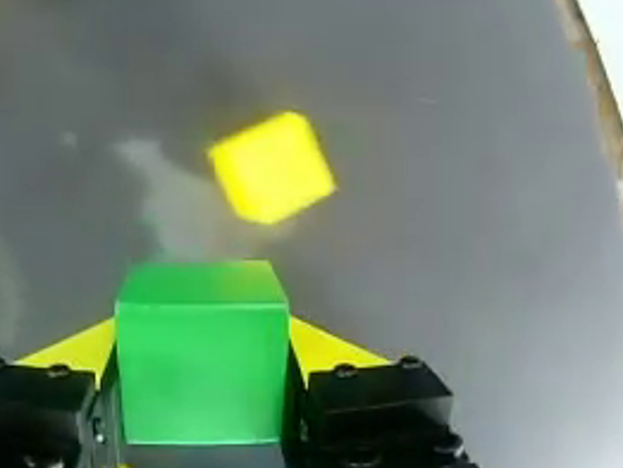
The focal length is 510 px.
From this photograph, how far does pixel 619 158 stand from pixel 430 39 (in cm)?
147.8

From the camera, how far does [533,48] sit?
0.825ft

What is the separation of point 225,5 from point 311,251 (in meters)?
0.107

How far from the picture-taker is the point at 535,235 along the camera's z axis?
0.259m

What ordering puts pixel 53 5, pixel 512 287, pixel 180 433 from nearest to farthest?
pixel 180 433, pixel 53 5, pixel 512 287

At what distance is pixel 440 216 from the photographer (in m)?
0.233

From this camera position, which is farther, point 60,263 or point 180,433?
point 60,263

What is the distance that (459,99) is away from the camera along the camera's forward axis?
23.3 cm

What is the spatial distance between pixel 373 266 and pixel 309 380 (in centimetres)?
13.5

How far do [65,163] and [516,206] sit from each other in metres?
0.216

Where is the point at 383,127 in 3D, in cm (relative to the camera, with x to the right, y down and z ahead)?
(3.2, -4.6, 21.8)

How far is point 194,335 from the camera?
0.305ft

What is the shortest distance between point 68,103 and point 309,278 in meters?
0.119

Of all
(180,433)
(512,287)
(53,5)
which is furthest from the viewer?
(512,287)

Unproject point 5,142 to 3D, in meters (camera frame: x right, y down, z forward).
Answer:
(-0.112, -0.031, 0.160)

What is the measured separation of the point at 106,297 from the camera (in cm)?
18.0

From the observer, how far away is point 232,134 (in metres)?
0.193

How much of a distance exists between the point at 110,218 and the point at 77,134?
34 mm

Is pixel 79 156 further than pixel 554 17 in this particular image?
No

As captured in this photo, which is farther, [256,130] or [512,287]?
[512,287]

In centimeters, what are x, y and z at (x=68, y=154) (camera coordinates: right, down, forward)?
(-9.0, -2.8, 17.0)

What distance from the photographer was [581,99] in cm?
26.9

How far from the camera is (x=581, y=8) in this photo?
1.187 metres
